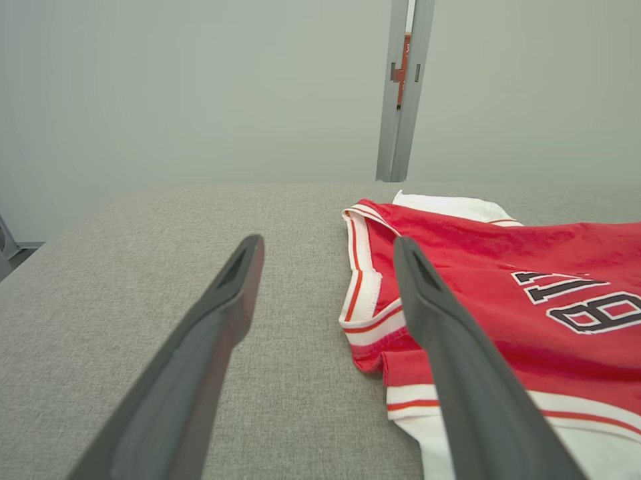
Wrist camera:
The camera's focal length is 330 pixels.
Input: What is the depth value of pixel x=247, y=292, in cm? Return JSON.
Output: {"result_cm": 8.6}
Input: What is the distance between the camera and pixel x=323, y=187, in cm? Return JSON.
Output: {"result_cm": 44.9}
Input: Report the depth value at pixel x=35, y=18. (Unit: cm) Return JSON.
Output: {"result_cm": 56.8}
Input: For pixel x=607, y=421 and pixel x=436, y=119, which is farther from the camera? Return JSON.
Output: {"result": "pixel x=436, y=119"}
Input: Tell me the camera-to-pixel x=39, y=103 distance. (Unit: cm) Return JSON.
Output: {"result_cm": 65.3}
